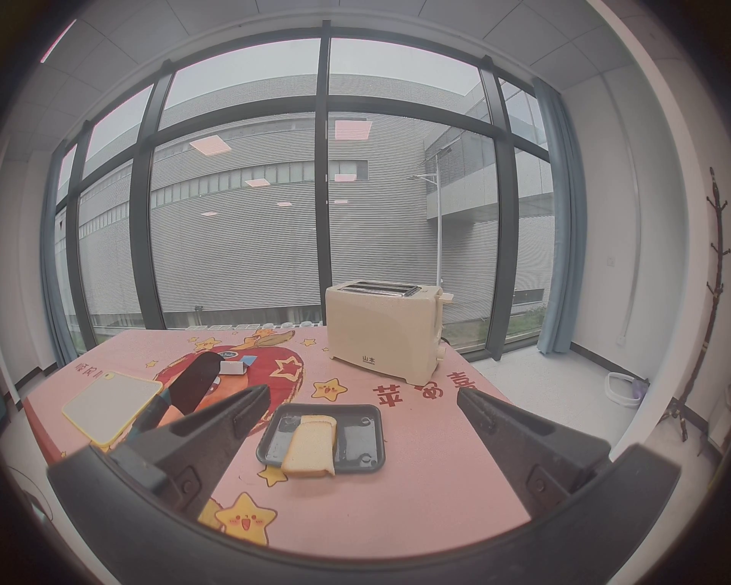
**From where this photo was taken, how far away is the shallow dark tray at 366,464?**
8in

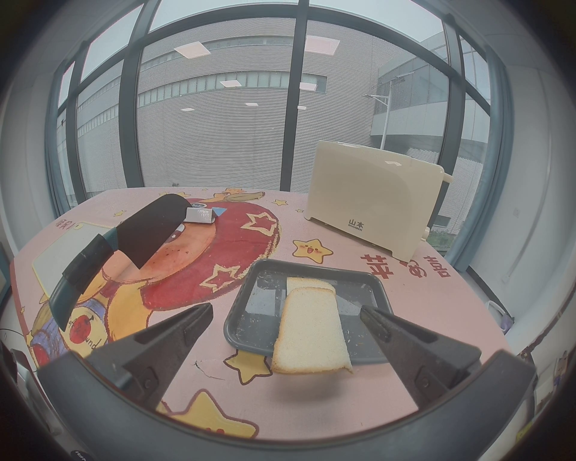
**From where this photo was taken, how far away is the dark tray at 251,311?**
5in

